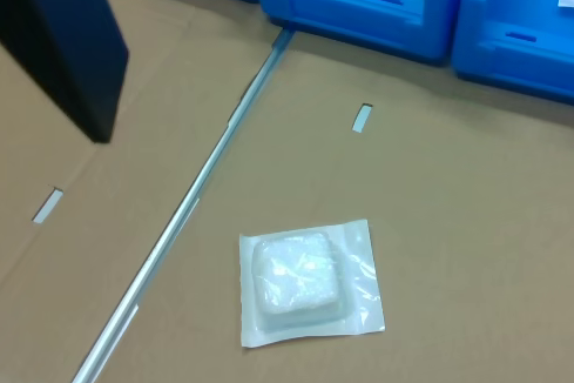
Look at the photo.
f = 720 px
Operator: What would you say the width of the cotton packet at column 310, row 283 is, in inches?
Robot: I'd say 3.3 in.
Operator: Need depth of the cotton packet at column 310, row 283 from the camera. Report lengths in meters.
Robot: 0.426 m or so.
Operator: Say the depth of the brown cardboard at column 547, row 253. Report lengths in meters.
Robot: The depth is 0.471 m.
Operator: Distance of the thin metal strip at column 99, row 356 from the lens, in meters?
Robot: The thin metal strip at column 99, row 356 sits about 0.428 m away.
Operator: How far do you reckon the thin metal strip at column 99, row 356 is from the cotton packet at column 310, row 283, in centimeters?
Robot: Looks like 13.0 cm.
